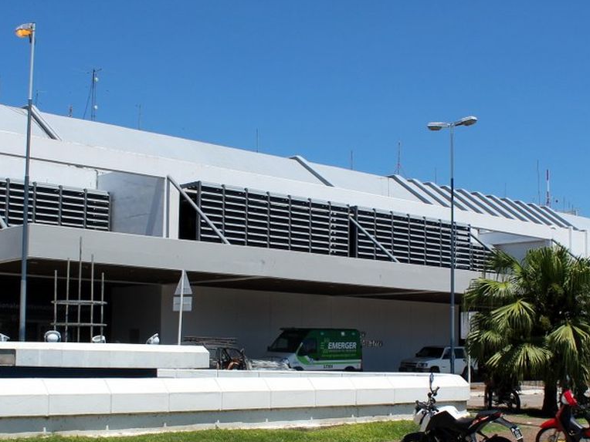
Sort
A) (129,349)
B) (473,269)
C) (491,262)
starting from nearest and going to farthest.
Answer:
(129,349), (491,262), (473,269)

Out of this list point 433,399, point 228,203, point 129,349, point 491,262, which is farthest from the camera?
point 228,203

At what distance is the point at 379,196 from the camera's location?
47089 millimetres

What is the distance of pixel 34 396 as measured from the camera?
14.8 metres

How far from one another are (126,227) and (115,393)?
2207 centimetres

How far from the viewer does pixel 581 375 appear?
22.2 m

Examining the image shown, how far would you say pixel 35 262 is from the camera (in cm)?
3270

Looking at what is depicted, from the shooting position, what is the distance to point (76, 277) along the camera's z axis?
35.8 metres

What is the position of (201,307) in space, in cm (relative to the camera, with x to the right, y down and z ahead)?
(-394, 367, 4072)

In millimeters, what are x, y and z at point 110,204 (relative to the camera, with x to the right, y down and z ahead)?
(-7228, -619, 37860)

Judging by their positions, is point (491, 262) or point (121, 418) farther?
point (491, 262)

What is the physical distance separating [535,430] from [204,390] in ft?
24.6

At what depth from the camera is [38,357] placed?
18.7 m

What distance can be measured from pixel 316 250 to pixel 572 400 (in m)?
25.3

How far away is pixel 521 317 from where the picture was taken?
76.1 ft

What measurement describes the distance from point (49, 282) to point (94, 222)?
323 cm

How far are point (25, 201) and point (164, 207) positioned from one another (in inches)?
295

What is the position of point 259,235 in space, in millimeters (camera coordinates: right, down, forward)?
(-1433, 611, 39418)

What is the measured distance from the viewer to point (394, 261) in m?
42.7

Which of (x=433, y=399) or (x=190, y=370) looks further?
(x=190, y=370)

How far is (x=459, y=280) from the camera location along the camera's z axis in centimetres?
4278

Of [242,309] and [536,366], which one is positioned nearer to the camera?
[536,366]

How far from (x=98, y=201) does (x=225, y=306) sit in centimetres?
769
